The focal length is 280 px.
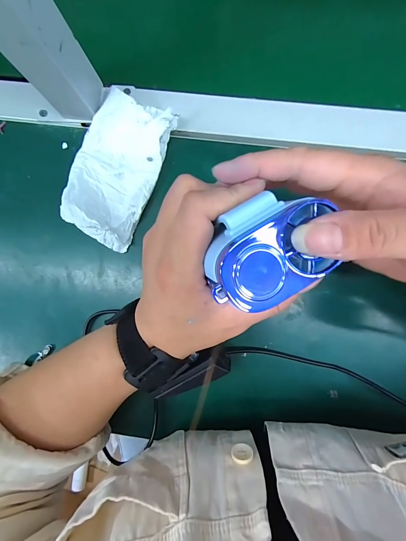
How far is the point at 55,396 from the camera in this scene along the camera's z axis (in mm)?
191

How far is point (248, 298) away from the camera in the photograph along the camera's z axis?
125 mm

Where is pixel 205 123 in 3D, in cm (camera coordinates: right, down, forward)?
(0.3, -14.6, 27.4)

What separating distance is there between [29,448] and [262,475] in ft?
0.517

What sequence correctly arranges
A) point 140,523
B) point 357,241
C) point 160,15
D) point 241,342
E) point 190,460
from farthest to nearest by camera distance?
point 160,15, point 241,342, point 190,460, point 140,523, point 357,241

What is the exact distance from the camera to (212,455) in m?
0.193

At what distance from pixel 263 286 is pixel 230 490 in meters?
0.139

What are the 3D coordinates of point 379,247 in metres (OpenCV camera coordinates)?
(0.073, -0.010, 0.115)

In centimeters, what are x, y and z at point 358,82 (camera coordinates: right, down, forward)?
(36.4, -43.9, 64.2)

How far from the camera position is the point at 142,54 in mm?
619

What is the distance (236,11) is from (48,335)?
73.5 cm

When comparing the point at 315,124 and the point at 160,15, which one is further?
the point at 160,15

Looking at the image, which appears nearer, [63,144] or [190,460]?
[190,460]

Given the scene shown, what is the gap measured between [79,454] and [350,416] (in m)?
0.230

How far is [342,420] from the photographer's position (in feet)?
0.821

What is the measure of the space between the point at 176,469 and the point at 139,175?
244 mm

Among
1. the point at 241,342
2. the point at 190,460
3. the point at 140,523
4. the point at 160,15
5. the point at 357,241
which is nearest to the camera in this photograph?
the point at 357,241

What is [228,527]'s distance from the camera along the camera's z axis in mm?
158

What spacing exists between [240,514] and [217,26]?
2.692 feet

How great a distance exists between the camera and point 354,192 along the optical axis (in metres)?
0.140

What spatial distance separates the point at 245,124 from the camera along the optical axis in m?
0.271

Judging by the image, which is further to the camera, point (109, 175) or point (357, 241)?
point (109, 175)

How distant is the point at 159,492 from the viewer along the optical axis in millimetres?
167
